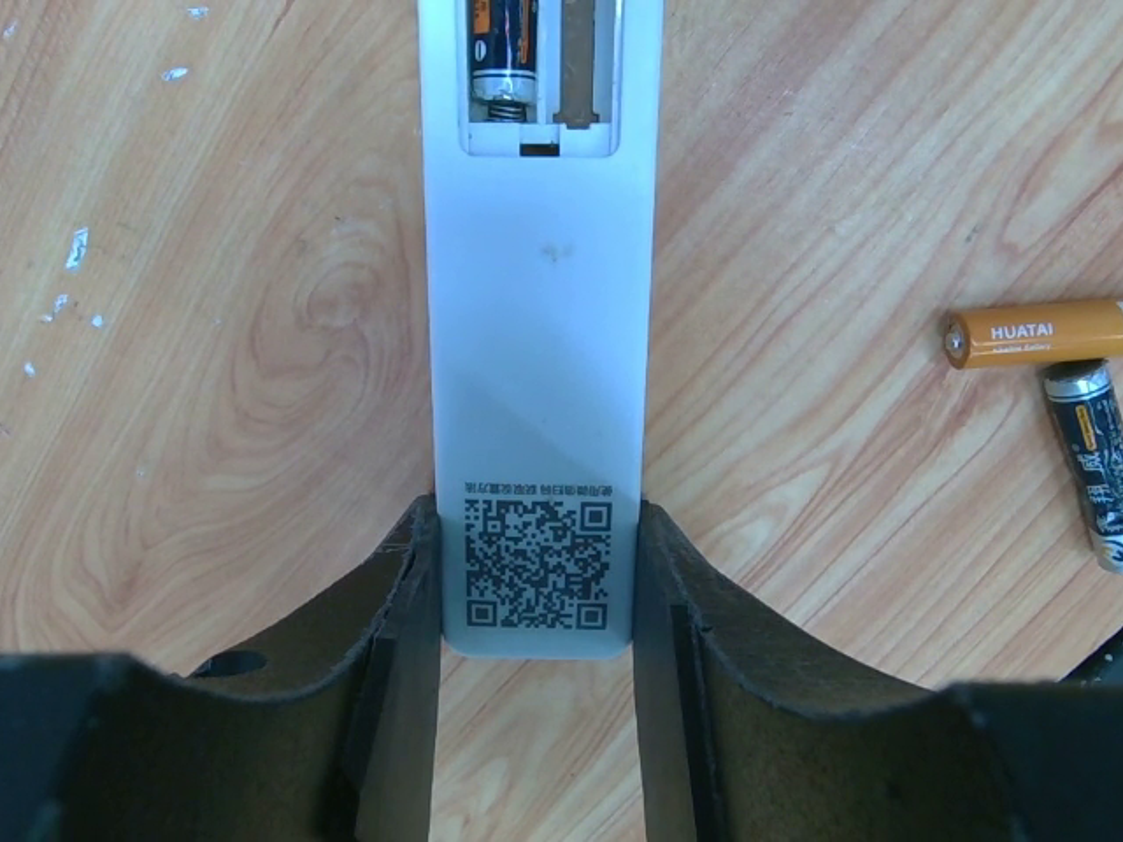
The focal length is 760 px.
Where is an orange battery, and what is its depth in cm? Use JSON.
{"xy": [1083, 327], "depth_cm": 12.8}
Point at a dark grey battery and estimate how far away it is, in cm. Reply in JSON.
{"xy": [1102, 463], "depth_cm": 13.5}
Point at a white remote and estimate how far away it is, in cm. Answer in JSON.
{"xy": [537, 351], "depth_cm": 12.0}
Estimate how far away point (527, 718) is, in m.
0.167
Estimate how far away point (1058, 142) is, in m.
0.128
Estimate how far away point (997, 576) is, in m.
0.152
